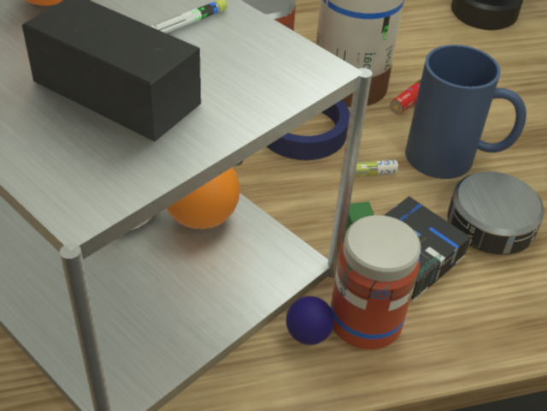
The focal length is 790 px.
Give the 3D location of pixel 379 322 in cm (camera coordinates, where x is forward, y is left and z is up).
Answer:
(61.9, -8.3, -9.2)

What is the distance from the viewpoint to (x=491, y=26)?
1.00 meters

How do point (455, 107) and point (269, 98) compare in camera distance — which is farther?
point (455, 107)

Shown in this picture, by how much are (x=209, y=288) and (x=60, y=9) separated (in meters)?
0.27

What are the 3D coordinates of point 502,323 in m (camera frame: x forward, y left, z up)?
(0.678, -0.197, -0.101)

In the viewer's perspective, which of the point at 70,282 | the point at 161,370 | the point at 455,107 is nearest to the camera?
the point at 70,282

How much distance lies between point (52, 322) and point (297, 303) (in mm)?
200

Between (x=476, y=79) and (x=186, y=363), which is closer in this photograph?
(x=186, y=363)

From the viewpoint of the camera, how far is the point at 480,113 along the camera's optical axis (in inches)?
29.55

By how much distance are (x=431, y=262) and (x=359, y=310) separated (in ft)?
0.35

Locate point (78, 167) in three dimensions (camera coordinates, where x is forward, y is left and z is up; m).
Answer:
(0.471, 0.117, 0.023)

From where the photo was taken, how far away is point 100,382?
509 millimetres

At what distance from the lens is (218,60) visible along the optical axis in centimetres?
55.5

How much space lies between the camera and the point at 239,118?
1.674 feet

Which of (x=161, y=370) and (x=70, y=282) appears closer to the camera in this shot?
(x=70, y=282)

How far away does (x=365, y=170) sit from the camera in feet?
2.60

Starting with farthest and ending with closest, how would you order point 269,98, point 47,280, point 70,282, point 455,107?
1. point 455,107
2. point 47,280
3. point 269,98
4. point 70,282

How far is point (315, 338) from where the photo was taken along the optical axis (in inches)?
24.82

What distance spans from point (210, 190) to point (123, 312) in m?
0.13

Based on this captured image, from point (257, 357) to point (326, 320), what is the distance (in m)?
0.07

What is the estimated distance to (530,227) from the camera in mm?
714

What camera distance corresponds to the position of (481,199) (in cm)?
73.5

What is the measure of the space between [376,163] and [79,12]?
1.237 ft
